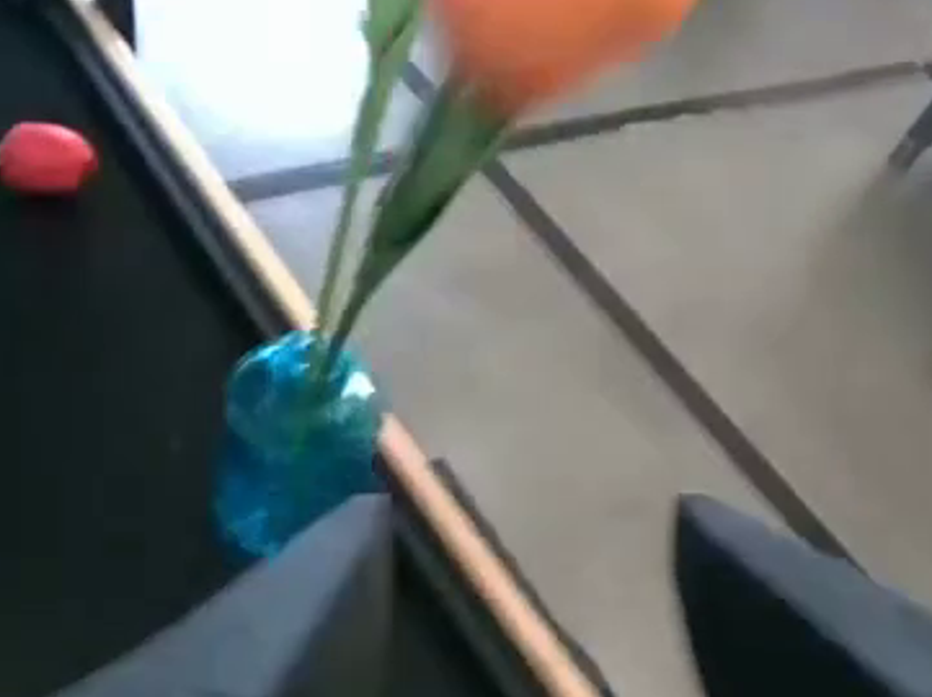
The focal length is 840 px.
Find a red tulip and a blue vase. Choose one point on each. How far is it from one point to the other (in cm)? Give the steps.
Red tulip: pixel (47, 156), depth ≈ 44.3 cm
Blue vase: pixel (300, 445), depth ≈ 32.2 cm
Difference in the image plane ≈ 21.6 cm
Depth difference = 44.3 - 32.2 = 12.1 cm
Total distance = √(difference in the image plane² + depth difference²) = √(21.6² + 12.1²) = 24.8 cm
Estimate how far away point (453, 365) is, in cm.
158.9
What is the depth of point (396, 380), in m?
1.533
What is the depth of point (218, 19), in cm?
205.3
